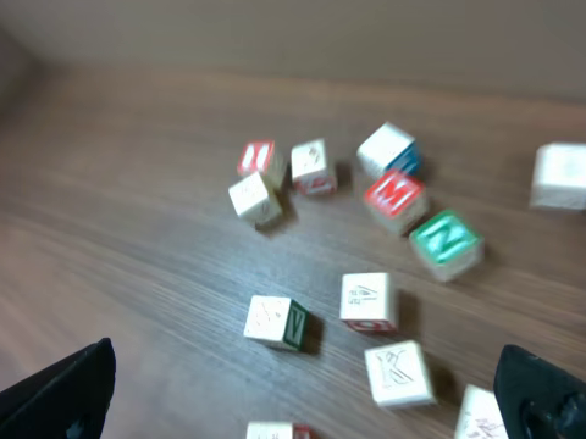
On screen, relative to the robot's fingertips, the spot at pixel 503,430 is lower.
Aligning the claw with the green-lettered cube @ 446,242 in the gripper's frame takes 0.09 metres right and 0.04 metres down.
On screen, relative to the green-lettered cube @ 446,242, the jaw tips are lower.
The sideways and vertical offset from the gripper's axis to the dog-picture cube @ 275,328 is 0.02 metres left and 0.10 metres down.
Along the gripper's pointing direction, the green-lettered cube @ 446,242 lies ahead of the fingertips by 0.14 metres.
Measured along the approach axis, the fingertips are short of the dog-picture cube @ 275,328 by 0.13 metres.
